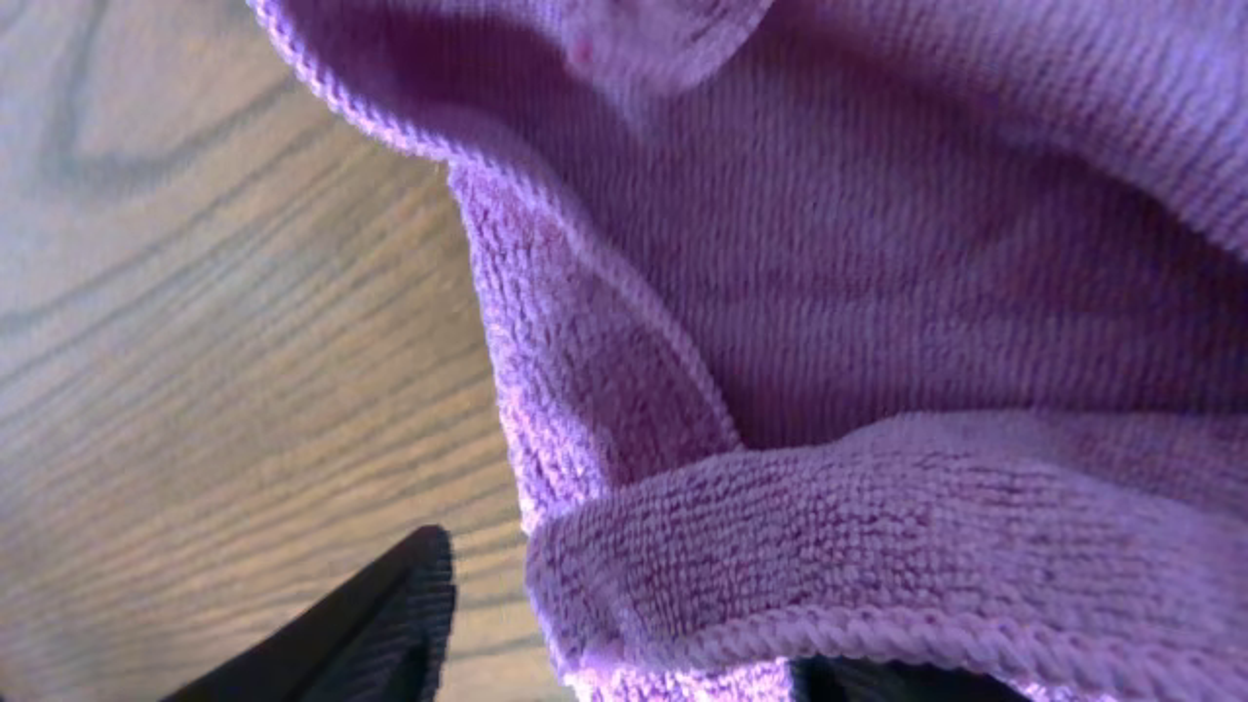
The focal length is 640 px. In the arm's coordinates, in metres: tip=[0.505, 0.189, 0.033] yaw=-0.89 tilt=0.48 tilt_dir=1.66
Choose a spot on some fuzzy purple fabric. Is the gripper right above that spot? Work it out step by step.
Fuzzy purple fabric: at (855, 221)
Going straight down, the gripper lands at: (616, 580)
Error right in the picture ≈ 0.028 m
Error up in the picture ≈ 0.054 m
Picture right, in the arm's axes = (cos(yaw), sin(yaw)) = (cos(-0.89), sin(-0.89)) = (0.629, -0.777)
Picture up, in the arm's axes = (-sin(yaw), cos(yaw)) = (0.777, 0.629)
Move = error right · picture right + error up · picture up = 0.028 · (0.629, -0.777) + 0.054 · (0.777, 0.629) = (0.060, 0.012) m
Goal = tip + move = (0.505, 0.189) + (0.060, 0.012) = (0.565, 0.201) m
Length of the move = √(0.060² + 0.012²) = 0.061 m
Lined up (within 0.02 m)? 0.061 ≥ 0.02, so no
